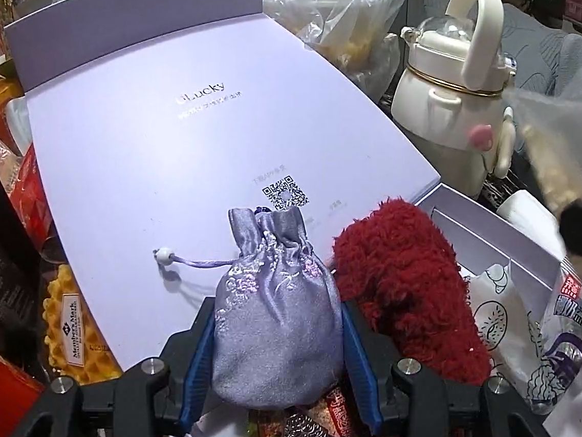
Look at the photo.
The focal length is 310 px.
(1) What's the camera depth reading for the grey drawstring pouch at pixel (277, 341) in inches? Format: JSON
Solution: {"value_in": 3.8}
(2) gripper aperture needed for the grey drawstring pouch at pixel (277, 341) in inches? Format: JSON
Solution: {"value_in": 1.7}
